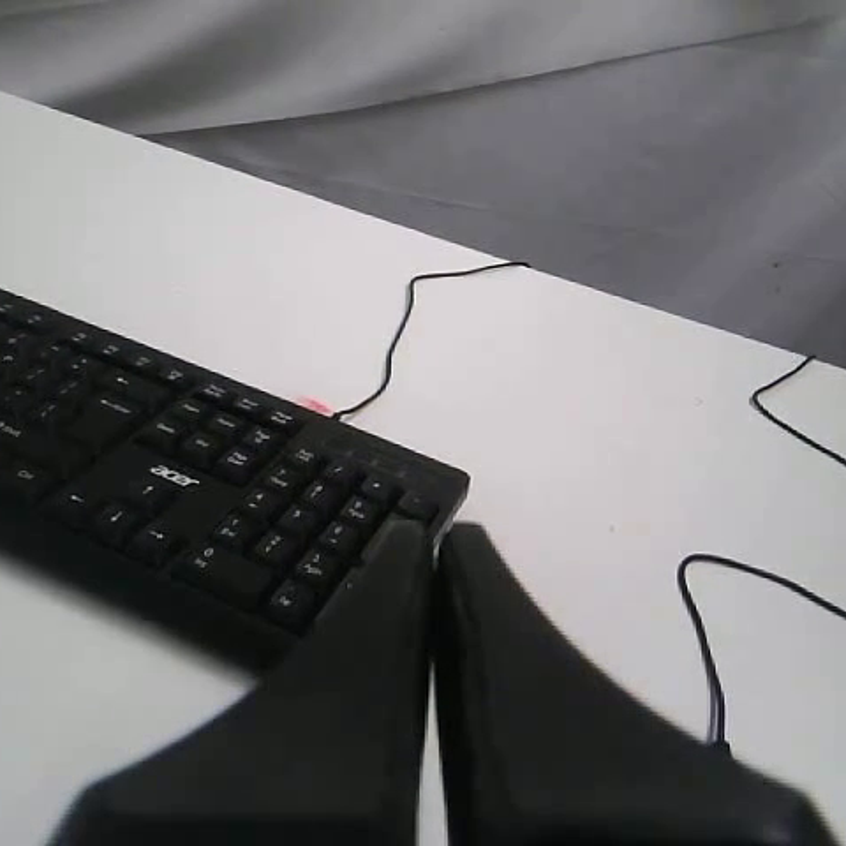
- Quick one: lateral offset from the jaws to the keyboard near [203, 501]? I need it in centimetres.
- 9.2cm left
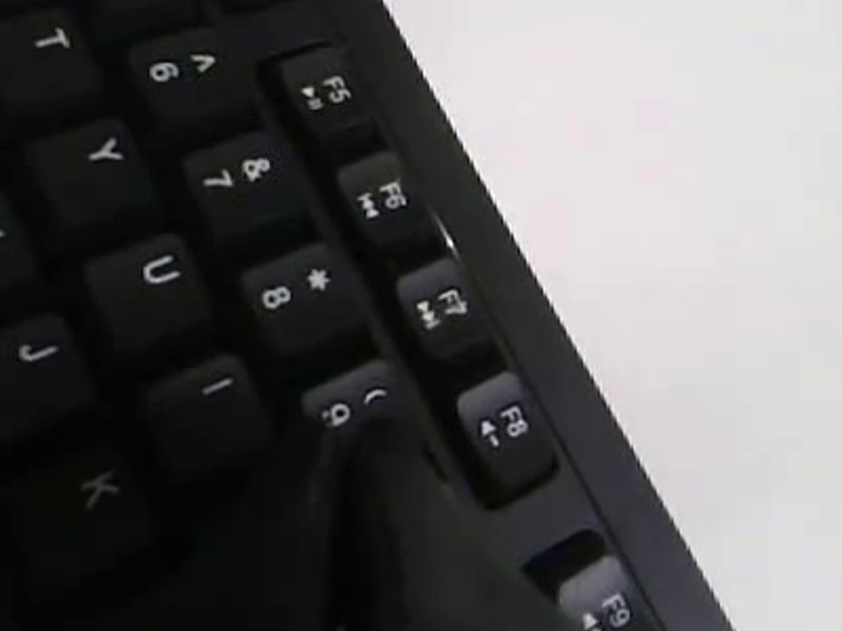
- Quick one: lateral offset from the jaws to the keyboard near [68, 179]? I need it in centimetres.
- 3.8cm left
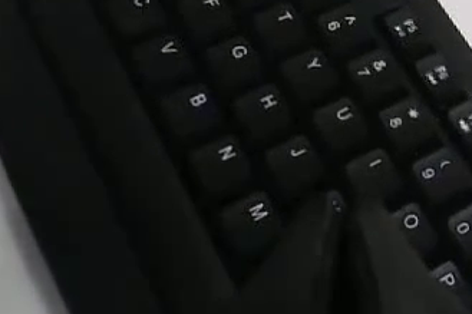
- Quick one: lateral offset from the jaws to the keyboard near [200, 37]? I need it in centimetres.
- 4.2cm left
